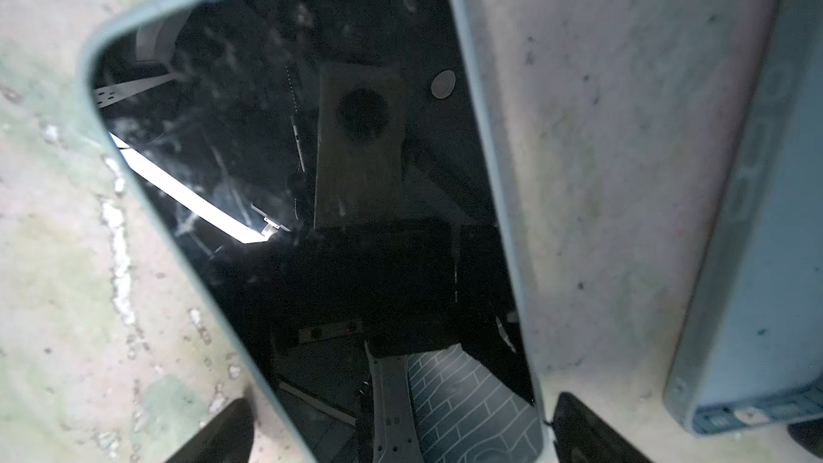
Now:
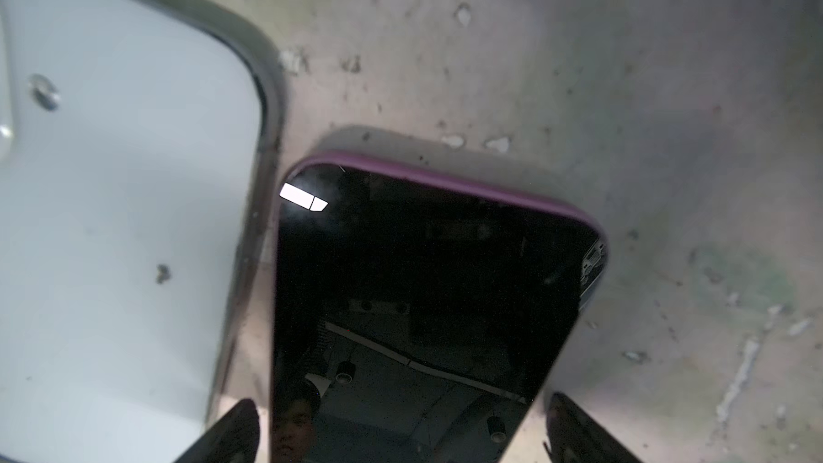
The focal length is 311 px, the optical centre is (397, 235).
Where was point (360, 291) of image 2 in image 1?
moved
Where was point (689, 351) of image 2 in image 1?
[29, 205]
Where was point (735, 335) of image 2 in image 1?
[82, 192]
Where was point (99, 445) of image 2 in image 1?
out of view
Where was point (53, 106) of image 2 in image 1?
out of view
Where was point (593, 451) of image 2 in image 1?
on the gripper
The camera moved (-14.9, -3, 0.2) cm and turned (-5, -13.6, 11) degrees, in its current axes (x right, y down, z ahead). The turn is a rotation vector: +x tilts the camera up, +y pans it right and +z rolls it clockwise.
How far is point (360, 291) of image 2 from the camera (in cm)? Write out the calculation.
Same point in image 1: it moved, so can't triangulate
Estimated depth ~ 7.6 cm
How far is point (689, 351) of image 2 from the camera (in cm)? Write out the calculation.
Same point in image 1: (29, 205)
Lens distortion: small
With the camera's turn undone = (29, 205) rotated by (5, 13.6, -11) degrees = (167, 237)
Parallax in x = 167 - 689 = -522 px
Pixels from centre = 167 - 397 = -230 px
Depth = (focal length * move right - pixels from centre * move ahead) / parallax = (311 * (-14.9) - (-230) * 0.2) / (-522) = (-4633.9 - (-46)) / (-522) = -4587.9 / (-522) = 8.8 cm
